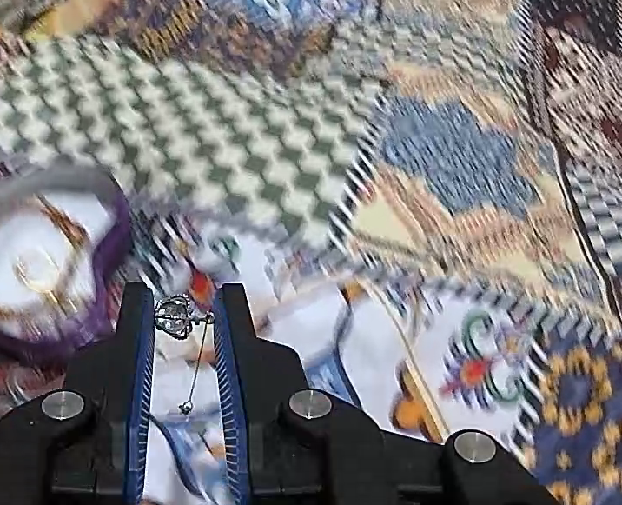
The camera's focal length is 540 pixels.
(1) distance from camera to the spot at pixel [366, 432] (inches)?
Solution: ~3.1 inches
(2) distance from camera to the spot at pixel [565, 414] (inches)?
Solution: ~9.2 inches
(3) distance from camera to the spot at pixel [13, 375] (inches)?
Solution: ~8.8 inches
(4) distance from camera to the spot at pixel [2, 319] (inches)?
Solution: ~8.3 inches
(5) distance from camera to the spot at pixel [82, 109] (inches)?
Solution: ~12.1 inches
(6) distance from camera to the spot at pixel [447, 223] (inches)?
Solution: ~11.4 inches
